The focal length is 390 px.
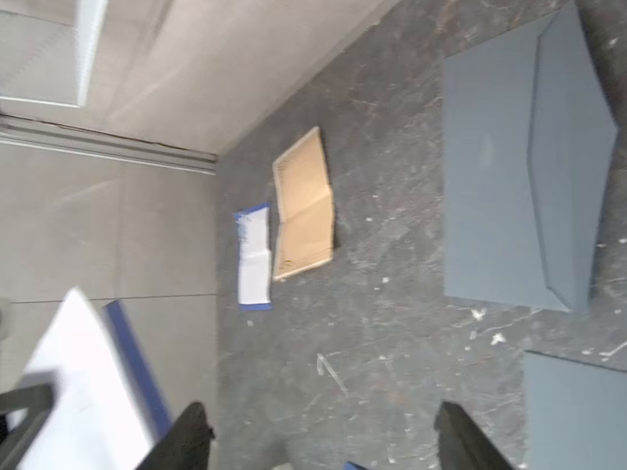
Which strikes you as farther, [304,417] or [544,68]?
[304,417]

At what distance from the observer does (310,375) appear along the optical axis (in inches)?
21.22

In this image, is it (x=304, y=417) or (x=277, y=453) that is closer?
(x=304, y=417)

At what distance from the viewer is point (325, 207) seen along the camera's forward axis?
20.53 inches

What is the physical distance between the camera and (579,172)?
0.277 m

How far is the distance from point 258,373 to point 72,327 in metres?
0.454

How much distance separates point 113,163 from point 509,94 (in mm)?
754

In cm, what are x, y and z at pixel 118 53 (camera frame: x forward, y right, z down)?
(54.6, -27.8, -24.4)

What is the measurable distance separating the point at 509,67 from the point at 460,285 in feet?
0.611

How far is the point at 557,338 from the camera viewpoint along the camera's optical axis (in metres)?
0.289

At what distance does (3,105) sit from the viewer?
65.6 centimetres

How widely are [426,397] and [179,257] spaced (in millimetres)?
620

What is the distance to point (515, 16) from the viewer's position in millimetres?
316

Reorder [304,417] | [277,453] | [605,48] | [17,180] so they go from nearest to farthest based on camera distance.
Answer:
[605,48] → [304,417] → [277,453] → [17,180]

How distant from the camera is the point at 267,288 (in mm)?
642

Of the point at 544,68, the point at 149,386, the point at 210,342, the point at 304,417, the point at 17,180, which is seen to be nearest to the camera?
the point at 149,386

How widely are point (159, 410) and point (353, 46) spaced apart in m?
0.445

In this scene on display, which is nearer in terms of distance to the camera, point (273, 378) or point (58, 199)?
point (273, 378)

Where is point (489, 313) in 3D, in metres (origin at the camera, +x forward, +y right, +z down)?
(0.333, 0.152, 0.062)

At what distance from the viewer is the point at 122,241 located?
794 millimetres

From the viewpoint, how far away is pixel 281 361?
1.961 feet

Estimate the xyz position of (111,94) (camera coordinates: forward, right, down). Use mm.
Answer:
(650, -340, -222)

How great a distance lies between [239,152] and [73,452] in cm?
60.6
